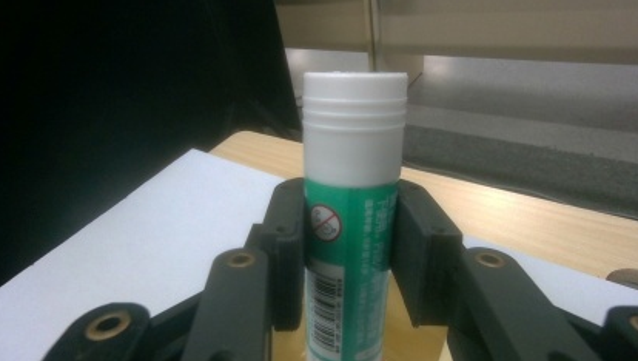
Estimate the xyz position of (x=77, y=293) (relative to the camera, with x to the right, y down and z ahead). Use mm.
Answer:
(-248, 116, 339)

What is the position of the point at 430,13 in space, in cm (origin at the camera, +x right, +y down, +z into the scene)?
(44.9, -67.2, 134.3)

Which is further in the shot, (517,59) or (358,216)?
(517,59)

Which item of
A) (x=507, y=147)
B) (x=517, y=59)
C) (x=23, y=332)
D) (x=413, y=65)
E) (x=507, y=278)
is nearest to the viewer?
(x=507, y=278)

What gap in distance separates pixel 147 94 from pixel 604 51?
1501 millimetres

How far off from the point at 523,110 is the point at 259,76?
1293mm

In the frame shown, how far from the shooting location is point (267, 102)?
136.0 centimetres

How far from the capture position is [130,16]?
2.764ft

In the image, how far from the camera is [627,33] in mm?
1104

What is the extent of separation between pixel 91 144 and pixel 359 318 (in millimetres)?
929

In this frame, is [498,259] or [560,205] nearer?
[498,259]

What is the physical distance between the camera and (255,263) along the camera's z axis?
0.227 ft

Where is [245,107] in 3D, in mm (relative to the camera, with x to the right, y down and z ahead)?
(-275, -276, 1260)

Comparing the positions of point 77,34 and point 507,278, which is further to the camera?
point 77,34

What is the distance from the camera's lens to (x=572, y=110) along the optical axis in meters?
1.589

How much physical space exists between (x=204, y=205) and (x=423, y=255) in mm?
377

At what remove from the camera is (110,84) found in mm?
829

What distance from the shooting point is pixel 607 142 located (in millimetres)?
1380

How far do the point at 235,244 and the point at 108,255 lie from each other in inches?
5.97

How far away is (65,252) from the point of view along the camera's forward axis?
15.41 inches

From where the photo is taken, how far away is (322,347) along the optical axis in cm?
9.8

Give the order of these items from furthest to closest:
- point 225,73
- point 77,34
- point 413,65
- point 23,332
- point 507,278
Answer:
point 413,65 > point 225,73 > point 77,34 > point 23,332 > point 507,278

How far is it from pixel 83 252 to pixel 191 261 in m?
0.146
